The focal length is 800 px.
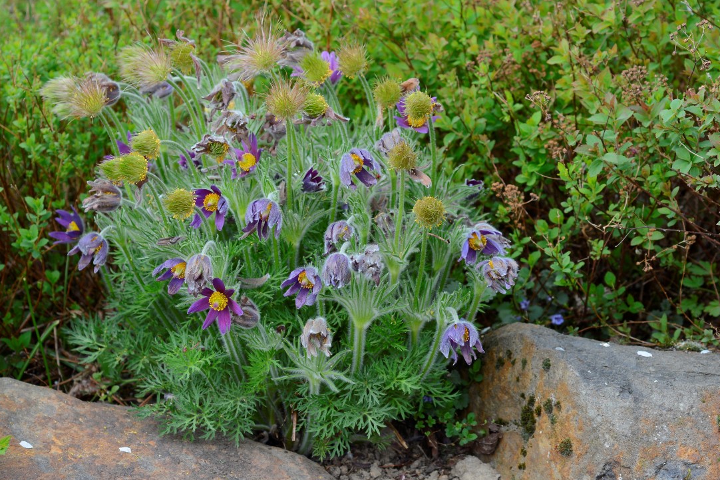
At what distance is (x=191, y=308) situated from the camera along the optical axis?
241cm

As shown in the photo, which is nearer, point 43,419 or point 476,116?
point 43,419

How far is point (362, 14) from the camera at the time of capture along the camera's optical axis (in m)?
3.74

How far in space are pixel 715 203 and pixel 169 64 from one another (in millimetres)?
1946

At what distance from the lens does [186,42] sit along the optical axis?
2834 mm

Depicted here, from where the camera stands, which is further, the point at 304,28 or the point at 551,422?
the point at 304,28

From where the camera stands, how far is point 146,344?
9.83 feet

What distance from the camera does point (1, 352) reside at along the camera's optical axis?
11.3ft

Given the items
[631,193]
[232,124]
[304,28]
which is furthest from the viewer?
[304,28]

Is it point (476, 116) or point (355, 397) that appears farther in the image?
point (476, 116)

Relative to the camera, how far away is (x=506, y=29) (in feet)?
11.7

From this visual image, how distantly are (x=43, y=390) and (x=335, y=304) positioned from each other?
3.63ft

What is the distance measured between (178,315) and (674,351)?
1820 millimetres

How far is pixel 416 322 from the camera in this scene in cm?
273

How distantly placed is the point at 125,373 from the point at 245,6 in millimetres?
2264

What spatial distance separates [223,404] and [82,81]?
1.18m

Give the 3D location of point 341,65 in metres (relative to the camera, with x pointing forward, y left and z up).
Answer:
(2.69, 0.06, 0.59)

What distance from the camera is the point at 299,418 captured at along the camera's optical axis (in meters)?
2.84

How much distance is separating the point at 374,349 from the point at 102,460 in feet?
3.20

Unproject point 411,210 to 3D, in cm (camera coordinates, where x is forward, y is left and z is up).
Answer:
(281, -18, 11)

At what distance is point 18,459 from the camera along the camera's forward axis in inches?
98.9

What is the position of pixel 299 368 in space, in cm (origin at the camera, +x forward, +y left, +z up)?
(261, 20, -42)

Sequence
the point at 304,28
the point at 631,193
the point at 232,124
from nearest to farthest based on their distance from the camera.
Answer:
1. the point at 232,124
2. the point at 631,193
3. the point at 304,28
